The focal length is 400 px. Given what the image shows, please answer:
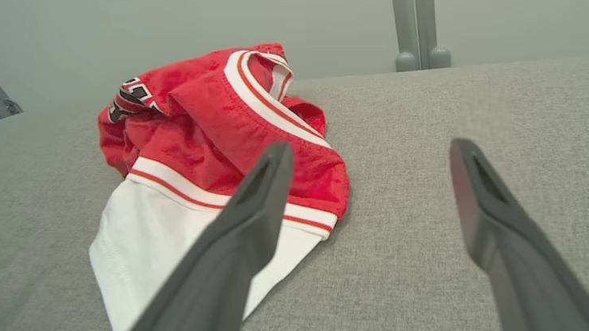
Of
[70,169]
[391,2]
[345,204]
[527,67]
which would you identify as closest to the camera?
[345,204]

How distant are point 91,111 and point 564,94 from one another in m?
0.54

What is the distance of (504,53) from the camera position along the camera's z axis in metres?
0.66

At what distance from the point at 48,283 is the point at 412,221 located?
257 millimetres

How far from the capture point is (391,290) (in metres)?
0.23

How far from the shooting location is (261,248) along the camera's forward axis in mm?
86

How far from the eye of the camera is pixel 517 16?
608 mm

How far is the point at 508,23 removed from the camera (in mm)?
622

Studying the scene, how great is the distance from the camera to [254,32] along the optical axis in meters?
0.76

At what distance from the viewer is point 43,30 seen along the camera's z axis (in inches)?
34.68

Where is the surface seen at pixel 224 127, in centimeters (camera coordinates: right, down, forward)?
(-4.7, -2.6, 27.6)

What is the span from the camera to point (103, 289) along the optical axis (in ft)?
0.89

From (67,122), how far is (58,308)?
305 mm

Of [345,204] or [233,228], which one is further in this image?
[345,204]

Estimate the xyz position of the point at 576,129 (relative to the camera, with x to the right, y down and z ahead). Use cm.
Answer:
(21.6, -2.6, 27.3)

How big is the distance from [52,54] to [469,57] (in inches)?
34.81

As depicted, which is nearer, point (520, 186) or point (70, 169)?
point (520, 186)

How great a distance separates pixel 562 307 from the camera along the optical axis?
6.0 centimetres

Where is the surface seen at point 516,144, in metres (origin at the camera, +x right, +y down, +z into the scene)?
(0.167, -0.014, 0.278)

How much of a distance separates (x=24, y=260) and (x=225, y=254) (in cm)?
32.6

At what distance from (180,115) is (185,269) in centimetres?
24.2

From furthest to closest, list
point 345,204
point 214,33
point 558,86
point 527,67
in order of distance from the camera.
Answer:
point 214,33
point 527,67
point 558,86
point 345,204

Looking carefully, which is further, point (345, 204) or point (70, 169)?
point (70, 169)
